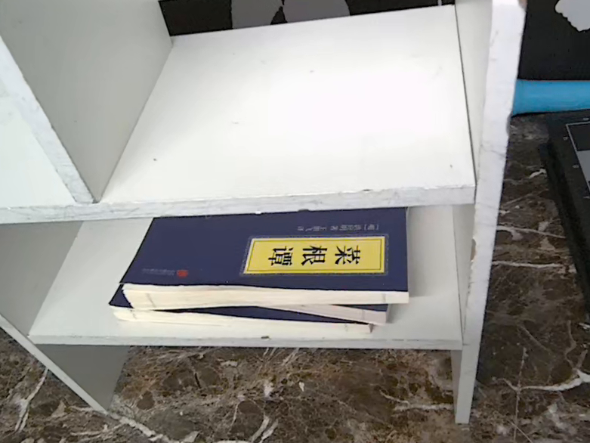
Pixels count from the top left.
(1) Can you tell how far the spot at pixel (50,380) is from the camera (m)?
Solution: Close to 0.497m.
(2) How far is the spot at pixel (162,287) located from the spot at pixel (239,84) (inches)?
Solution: My estimate is 5.1in.
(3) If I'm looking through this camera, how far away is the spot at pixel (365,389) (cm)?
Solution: 42.6cm, roughly.
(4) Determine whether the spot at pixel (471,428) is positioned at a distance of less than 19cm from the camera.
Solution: no
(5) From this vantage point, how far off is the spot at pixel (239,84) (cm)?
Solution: It's roughly 30.1cm from the lens.
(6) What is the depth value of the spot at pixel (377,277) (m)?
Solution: Somewhere near 0.311m.
